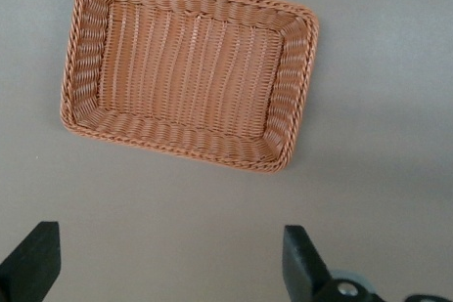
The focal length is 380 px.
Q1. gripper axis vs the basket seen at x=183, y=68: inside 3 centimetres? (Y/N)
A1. N

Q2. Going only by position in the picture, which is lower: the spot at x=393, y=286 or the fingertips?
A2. the spot at x=393, y=286

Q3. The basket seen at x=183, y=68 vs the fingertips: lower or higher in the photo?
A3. higher

